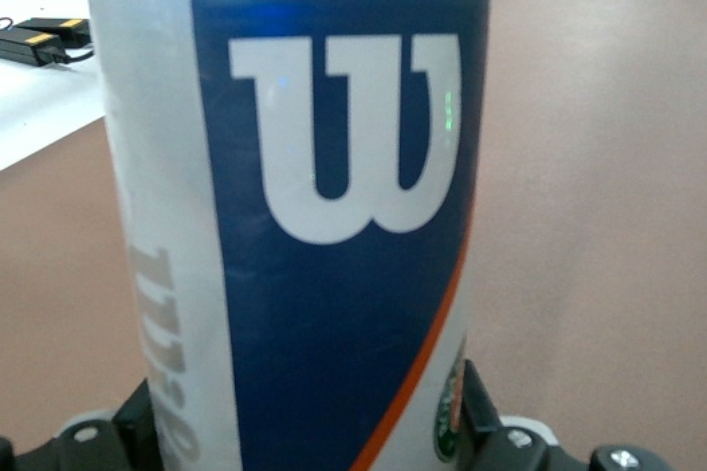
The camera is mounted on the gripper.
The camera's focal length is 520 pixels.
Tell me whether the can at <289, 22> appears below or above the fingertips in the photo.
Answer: Above
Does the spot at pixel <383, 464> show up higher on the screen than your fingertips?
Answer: No
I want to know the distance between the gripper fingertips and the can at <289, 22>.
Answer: Approx. 129 mm
